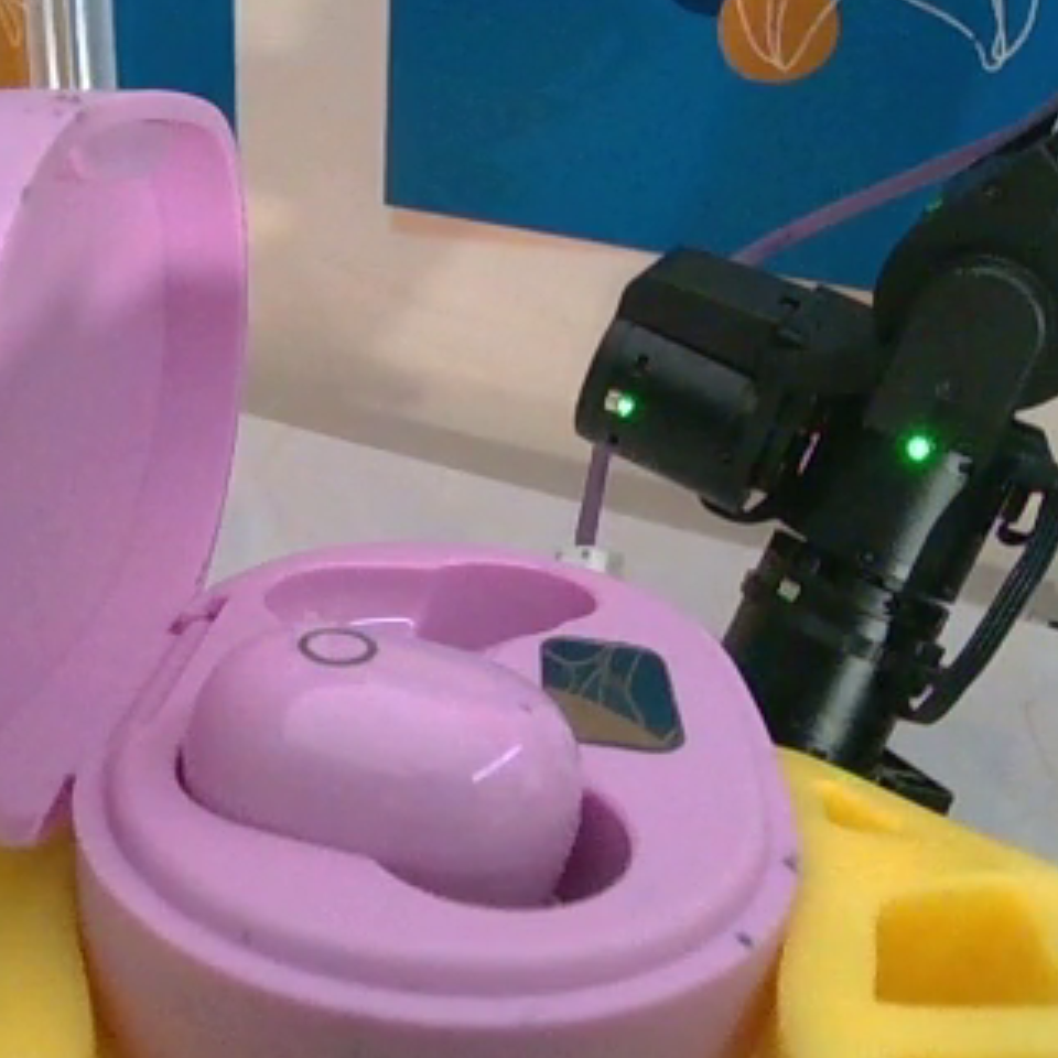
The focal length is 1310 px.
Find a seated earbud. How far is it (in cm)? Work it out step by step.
Pixel: (371, 772)
Endpoints: (207, 680), (580, 816)
Size in the image = sqrt((580 - 207)^2 + (816 - 680)^2) = 397 px
Physical size: about 2.0 cm
Depth = focal length * physical size / size in the image = 1310 * 2.0 / 397 = 6.6 cm
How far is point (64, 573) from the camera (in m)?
0.087
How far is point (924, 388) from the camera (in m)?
0.344
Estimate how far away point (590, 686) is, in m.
0.082
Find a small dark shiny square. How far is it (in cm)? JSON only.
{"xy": [616, 699], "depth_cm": 8.0}
